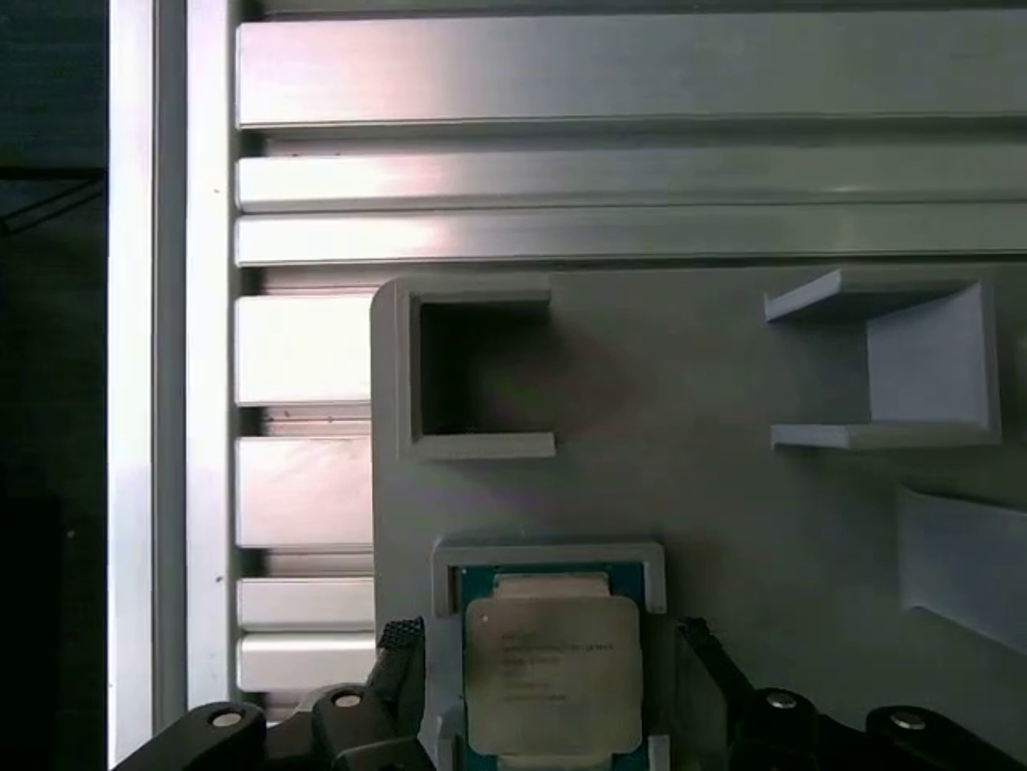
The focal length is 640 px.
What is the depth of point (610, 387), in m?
0.173
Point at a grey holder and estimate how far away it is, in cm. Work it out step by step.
Pixel: (928, 322)
Edges: (877, 270), (886, 446)
Size in the image = √((886 − 877)² + (446 − 270)²) = 176 px
Physical size ≈ 3.8 cm
Depth = focal length × physical size / size in the image = 640 × 3.8 / 176 = 13.8 cm
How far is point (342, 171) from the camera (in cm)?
18.3
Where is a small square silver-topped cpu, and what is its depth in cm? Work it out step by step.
Pixel: (554, 662)
Edges: (466, 676), (641, 676)
Size in the image = 641 − 466 = 175 px
Physical size ≈ 4.3 cm
Depth = focal length × physical size / size in the image = 640 × 4.3 / 175 = 15.7 cm
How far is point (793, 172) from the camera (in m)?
0.181
